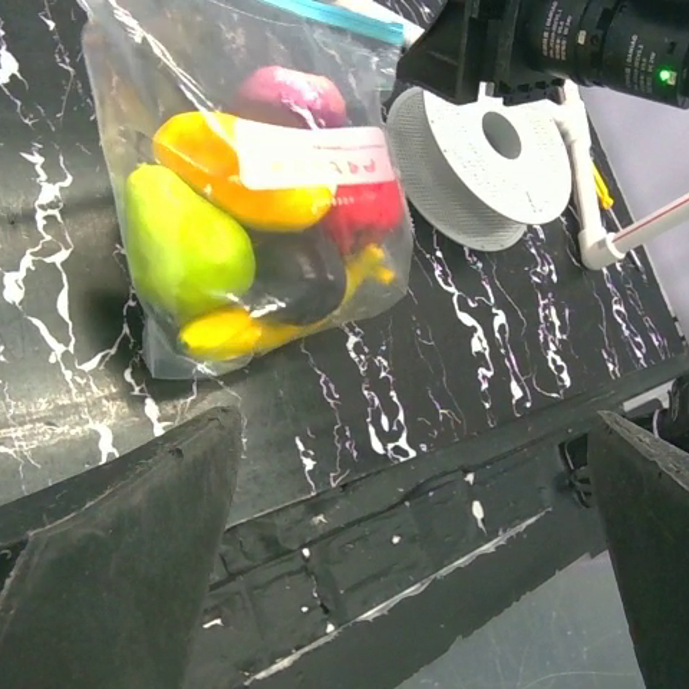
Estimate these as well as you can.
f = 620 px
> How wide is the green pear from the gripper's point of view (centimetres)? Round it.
8 centimetres
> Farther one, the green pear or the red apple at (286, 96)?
The red apple
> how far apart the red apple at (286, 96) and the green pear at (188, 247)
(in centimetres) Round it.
13 centimetres
